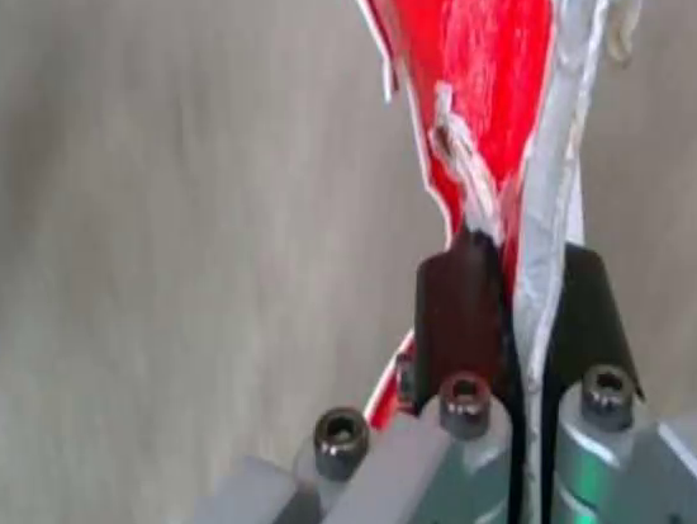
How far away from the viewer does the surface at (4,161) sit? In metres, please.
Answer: approx. 0.37 metres
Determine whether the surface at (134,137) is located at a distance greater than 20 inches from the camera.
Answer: no
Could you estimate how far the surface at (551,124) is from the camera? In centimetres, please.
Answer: approx. 10 centimetres
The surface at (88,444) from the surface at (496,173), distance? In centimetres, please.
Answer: approx. 26 centimetres
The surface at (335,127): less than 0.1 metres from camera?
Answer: no
